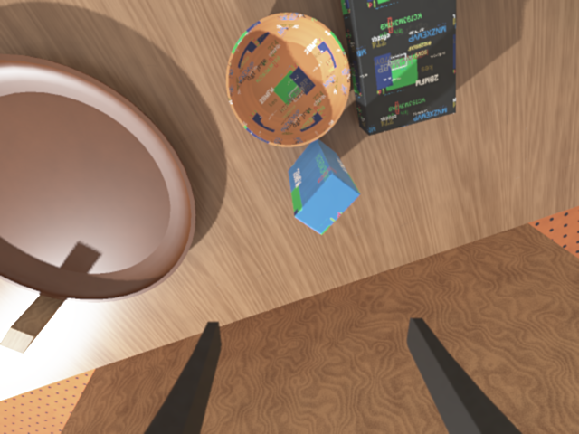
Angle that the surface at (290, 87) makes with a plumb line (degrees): 90
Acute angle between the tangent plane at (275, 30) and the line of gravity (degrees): 41
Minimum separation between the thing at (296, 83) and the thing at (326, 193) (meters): 0.007
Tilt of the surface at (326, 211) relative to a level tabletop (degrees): 0
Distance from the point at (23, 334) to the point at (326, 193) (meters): 0.332
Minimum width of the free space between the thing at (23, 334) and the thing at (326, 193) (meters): 0.297
